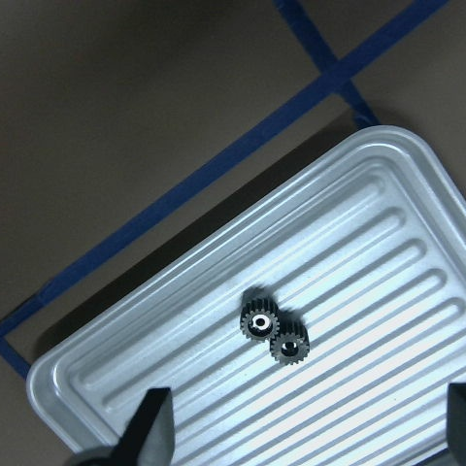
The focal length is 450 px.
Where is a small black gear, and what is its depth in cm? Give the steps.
Position in the image: (259, 324)
Opposite edges: (259, 298), (259, 340)
Span in the image = 340 - 298 = 42 px
Real span ≈ 2.2 cm
Depth = focal length * real span / span in the image = 450 * 2.2 / 42 = 23.6 cm
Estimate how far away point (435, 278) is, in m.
0.24
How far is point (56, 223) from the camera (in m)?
0.24
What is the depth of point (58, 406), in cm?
26.3
